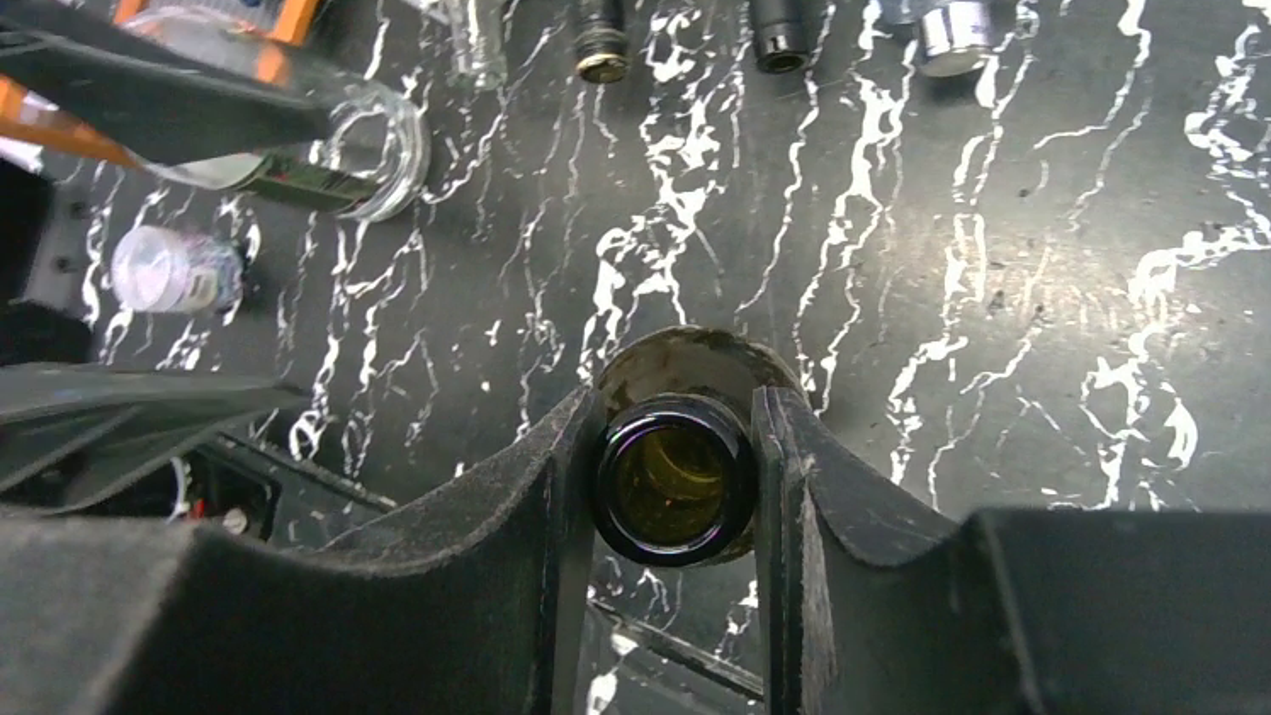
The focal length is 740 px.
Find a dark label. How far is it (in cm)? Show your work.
Position in the image: (288, 180)
Edges: (254, 172), (366, 199)
Span in the image = √((366 − 254)² + (199 − 172)²) = 115 px
Actual span ≈ 7.0 cm
Distance = focal length × actual span / span in the image = 740 × 7.0 / 115 = 45.0 cm
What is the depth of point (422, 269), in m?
0.490
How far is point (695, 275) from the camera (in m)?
0.425
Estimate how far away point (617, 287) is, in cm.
44.1
